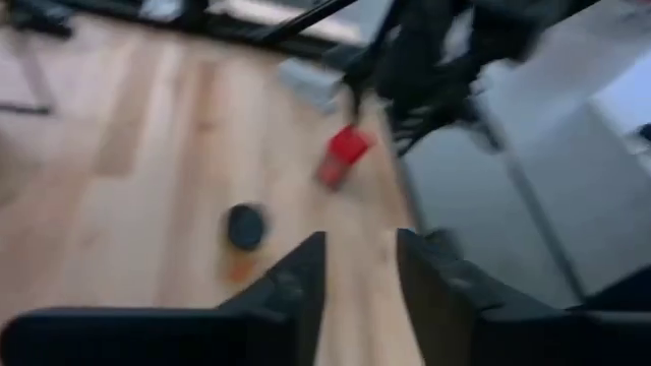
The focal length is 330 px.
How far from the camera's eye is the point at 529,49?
0.921 feet

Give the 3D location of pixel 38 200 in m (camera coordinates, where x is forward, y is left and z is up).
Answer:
(0.368, 0.327, -0.017)

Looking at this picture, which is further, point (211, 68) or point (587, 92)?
point (587, 92)

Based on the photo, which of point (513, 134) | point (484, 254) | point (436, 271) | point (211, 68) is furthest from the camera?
point (513, 134)

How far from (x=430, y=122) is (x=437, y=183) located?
1543 mm

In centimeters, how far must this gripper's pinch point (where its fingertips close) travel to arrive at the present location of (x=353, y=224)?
38.3

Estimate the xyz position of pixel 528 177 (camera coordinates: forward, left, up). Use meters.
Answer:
(2.170, -1.333, 0.056)

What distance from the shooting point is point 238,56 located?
2.031ft

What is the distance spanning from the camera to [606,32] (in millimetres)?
2009

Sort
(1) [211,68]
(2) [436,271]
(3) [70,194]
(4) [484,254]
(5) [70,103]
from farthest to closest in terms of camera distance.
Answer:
(4) [484,254]
(1) [211,68]
(5) [70,103]
(3) [70,194]
(2) [436,271]

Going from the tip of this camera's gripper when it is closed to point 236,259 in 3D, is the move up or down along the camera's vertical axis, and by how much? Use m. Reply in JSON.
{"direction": "down", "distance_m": 0.055}

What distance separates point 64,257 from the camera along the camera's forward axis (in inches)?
13.60

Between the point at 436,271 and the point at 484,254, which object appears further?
the point at 484,254

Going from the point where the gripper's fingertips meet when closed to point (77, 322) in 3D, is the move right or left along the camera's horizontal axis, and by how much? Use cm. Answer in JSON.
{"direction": "left", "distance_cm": 3.7}

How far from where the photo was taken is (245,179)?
1.551 feet

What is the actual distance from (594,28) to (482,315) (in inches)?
110.39

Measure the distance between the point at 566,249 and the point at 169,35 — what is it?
2.193 m

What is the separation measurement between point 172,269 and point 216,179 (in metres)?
0.136

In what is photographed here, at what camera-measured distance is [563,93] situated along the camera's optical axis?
2.114m

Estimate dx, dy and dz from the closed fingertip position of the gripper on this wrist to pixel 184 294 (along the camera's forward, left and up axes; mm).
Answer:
(254, 169, -101)

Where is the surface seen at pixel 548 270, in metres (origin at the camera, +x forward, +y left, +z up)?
(1.724, -1.169, -0.450)

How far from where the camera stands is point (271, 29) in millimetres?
647

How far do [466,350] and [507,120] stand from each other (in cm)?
275.4

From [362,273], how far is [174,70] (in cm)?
44.7

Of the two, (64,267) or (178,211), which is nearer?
(64,267)

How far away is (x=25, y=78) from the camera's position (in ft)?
1.471

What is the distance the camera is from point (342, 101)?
646mm
